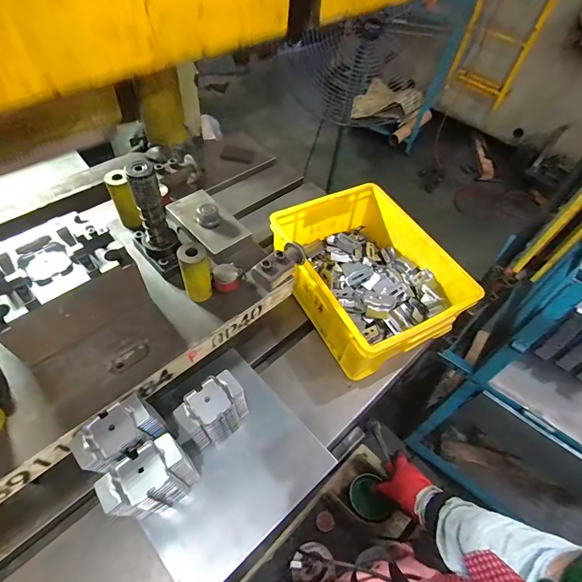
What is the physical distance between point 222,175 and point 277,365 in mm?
612

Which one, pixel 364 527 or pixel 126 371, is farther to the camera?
pixel 364 527

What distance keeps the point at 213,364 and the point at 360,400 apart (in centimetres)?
27.2

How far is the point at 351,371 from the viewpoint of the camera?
25.89 inches

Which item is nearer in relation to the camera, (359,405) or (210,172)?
(359,405)

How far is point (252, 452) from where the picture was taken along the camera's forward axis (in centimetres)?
58.1

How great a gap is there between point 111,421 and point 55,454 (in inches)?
3.52

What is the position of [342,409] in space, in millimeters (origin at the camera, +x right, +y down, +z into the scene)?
(90, 207, 633)

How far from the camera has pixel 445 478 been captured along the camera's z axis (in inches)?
56.76

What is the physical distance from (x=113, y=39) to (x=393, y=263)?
2.275 feet

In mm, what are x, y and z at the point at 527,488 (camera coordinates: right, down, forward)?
(868, 726, 1337)

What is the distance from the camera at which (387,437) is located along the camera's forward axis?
152.1 cm

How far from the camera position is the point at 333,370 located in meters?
0.671

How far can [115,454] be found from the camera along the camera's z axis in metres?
0.439

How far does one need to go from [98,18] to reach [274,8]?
81mm

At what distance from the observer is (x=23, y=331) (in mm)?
448

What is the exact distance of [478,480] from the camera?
1375 millimetres

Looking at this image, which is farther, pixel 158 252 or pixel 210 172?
pixel 210 172

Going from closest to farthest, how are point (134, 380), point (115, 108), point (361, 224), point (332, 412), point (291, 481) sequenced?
1. point (115, 108)
2. point (134, 380)
3. point (291, 481)
4. point (332, 412)
5. point (361, 224)

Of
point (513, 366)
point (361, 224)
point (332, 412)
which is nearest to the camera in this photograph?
point (332, 412)

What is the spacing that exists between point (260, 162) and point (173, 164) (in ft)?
1.174

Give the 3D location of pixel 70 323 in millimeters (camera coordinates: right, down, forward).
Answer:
(-296, 43, 490)

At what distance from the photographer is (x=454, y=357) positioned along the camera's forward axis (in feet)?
3.348
